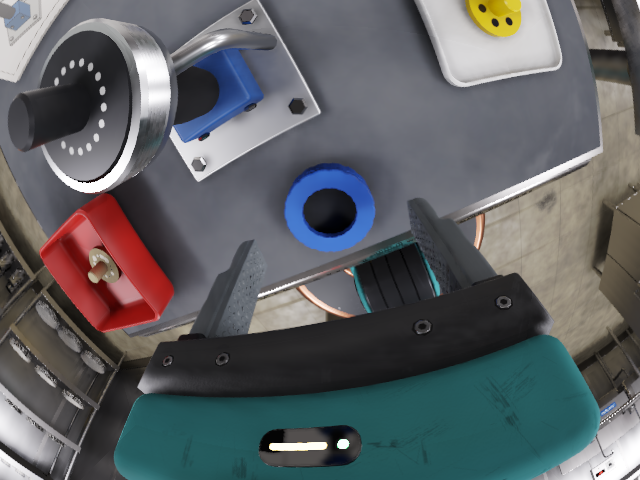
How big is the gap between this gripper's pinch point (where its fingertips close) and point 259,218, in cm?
7.2

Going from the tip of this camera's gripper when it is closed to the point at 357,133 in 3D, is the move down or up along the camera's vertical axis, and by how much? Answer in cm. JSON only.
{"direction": "up", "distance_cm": 6.6}

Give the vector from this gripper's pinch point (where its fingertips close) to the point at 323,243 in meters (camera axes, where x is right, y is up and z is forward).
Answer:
(-0.005, -0.005, 0.035)

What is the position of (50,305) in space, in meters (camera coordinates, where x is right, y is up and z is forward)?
(-2.069, -0.503, 1.321)

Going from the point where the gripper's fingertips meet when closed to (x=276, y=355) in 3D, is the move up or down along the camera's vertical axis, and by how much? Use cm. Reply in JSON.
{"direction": "down", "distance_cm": 3.1}

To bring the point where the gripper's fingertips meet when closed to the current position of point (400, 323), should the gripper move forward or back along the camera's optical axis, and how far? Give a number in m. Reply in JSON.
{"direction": "back", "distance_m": 0.094}

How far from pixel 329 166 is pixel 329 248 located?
0.185ft

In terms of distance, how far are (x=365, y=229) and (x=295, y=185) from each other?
55mm

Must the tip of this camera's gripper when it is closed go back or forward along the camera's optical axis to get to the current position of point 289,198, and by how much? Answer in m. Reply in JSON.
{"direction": "forward", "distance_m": 0.019}

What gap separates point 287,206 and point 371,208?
0.054 metres

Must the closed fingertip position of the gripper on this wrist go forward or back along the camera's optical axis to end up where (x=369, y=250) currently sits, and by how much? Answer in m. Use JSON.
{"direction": "forward", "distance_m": 0.062}

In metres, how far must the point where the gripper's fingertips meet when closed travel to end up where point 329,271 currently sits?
0.082

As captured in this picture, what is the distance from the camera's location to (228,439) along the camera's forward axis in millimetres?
43

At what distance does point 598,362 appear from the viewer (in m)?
1.800

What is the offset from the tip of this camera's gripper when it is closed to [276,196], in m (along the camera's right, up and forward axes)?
(-0.038, 0.028, 0.038)

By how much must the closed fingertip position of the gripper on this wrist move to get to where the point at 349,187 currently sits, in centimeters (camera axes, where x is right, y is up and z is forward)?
(1.1, 3.0, 1.5)

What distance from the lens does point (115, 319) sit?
0.239 metres

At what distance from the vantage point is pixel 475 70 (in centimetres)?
13.5

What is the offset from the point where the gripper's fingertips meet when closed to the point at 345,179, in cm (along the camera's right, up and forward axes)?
(0.8, 3.4, 1.2)

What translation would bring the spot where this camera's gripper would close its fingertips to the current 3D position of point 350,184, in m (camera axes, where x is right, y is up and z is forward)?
(0.012, 0.031, 0.013)
